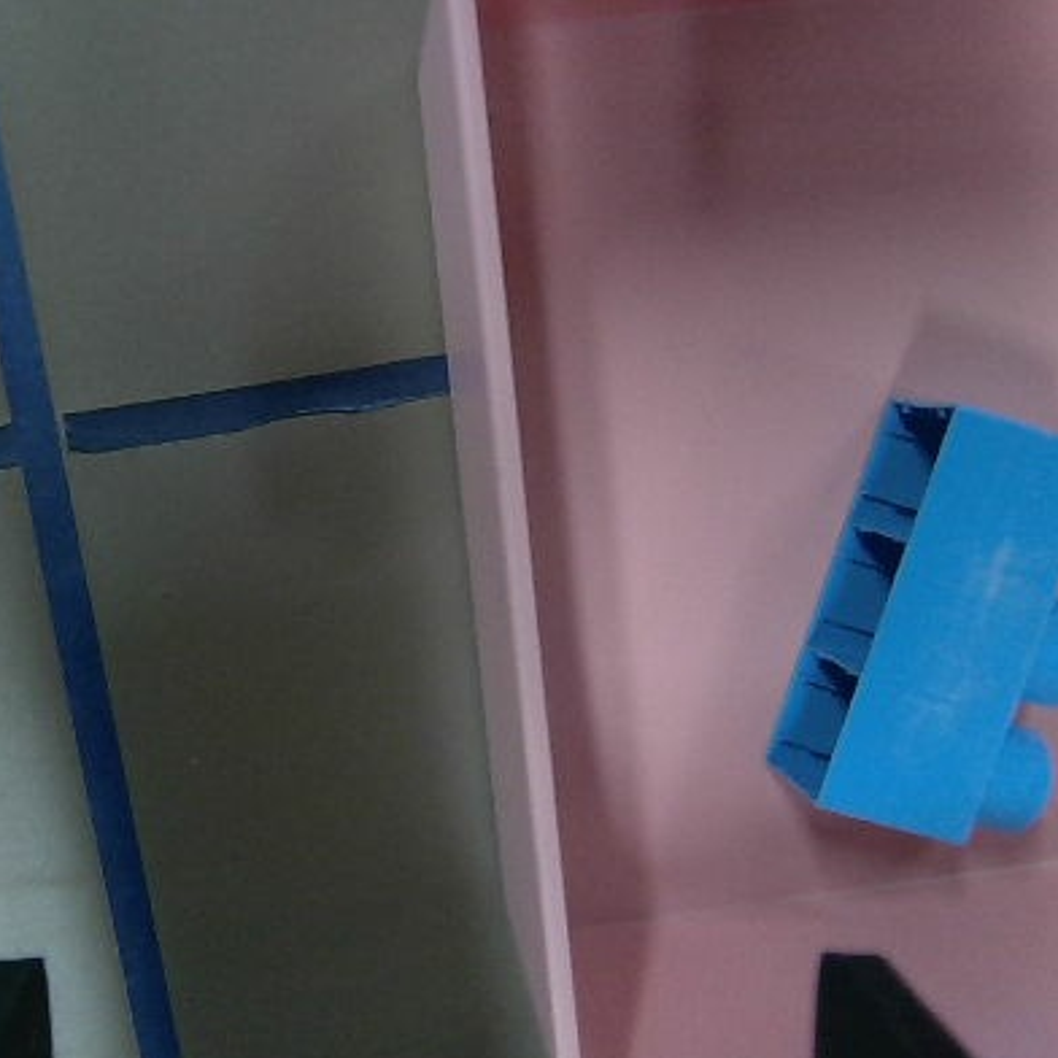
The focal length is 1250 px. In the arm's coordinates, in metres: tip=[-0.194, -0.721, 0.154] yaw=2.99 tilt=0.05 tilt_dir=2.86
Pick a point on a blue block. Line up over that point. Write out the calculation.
Blue block: pixel (943, 630)
Spot straight below the gripper: (357, 676)
Error right in the picture ≈ 0.132 m
Error up in the picture ≈ 0.016 m
Picture right, in the arm's axes = (cos(yaw), sin(yaw)) = (cos(2.99), sin(2.99)) = (-0.989, 0.151)
Picture up, in the arm's axes = (-sin(yaw), cos(yaw)) = (-0.151, -0.989)
Move = error right * picture right + error up * picture up = 0.132 * (-0.989, 0.151) + 0.016 * (-0.151, -0.989) = (-0.133, 0.004) m
Goal = tip + move = (-0.194, -0.721) + (-0.133, 0.004) = (-0.327, -0.717) m
Distance to move = sqrt((-0.133)^2 + 0.004^2) = 0.133 m
Lined up to begin with (within 0.02 m)? 0.133 >= 0.02, so no
